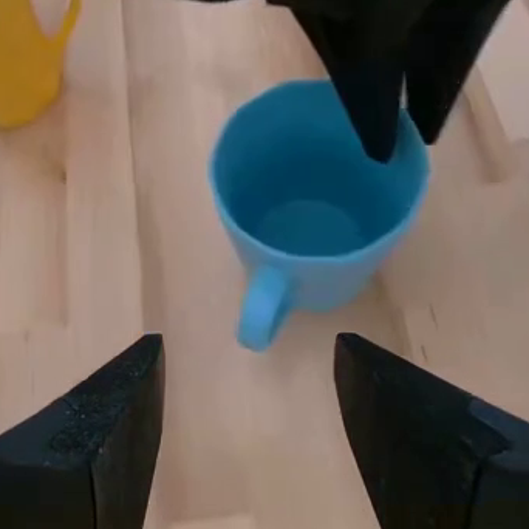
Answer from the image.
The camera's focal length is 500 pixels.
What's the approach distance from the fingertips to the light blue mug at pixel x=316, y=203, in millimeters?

192

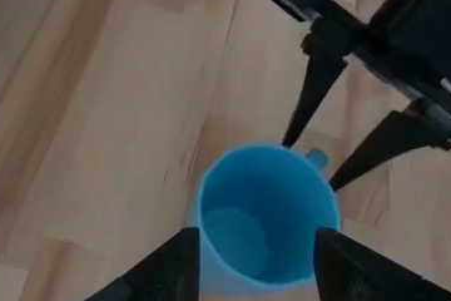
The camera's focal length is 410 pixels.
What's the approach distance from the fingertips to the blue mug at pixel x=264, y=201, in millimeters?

179

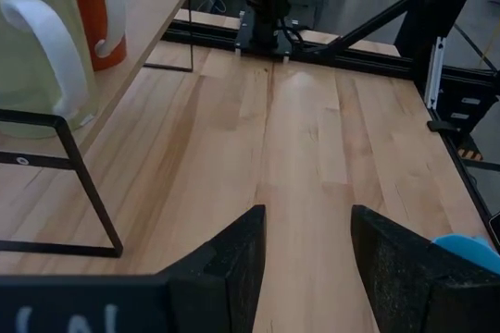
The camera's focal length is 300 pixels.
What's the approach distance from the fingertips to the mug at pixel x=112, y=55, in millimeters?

224

